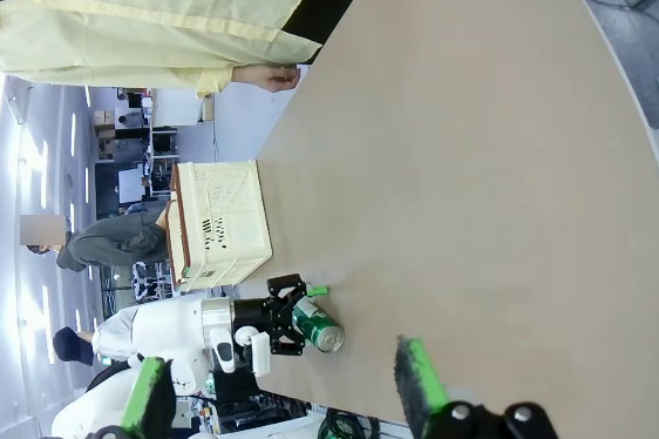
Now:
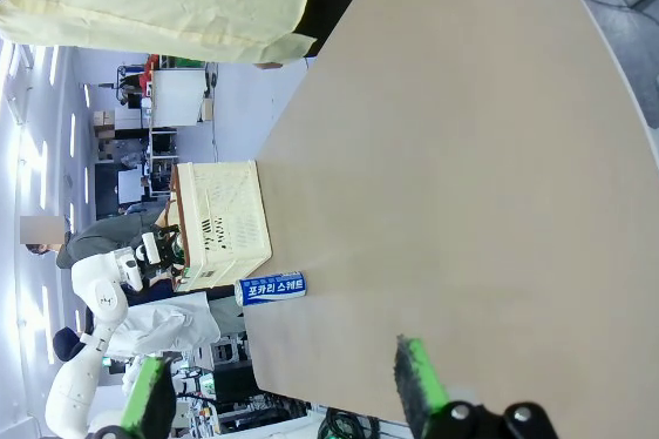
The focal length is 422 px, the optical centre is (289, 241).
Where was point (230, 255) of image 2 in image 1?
[230, 254]
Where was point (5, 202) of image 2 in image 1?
[5, 201]
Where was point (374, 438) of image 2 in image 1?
[374, 438]
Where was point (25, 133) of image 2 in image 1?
[25, 132]
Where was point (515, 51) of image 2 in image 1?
[516, 50]
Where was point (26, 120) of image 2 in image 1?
[26, 119]
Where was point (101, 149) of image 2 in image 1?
[101, 149]
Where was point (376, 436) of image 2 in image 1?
[377, 436]
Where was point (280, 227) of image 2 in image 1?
[281, 227]
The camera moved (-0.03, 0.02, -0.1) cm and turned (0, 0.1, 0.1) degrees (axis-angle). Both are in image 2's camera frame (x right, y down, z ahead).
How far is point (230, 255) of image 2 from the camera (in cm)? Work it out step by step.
Match in image 1: (230, 254)
Lens distortion: small
Without the rotation = (230, 254) rotated by (0, -0.1, -0.1) degrees = (229, 254)
Disparity in x = 229 - 230 = -1 px, too small to triangulate
Depth: about 95.5 cm
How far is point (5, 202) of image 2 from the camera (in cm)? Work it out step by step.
Match in image 1: (5, 201)
Lens distortion: too large to triangulate
Depth: about 365.7 cm
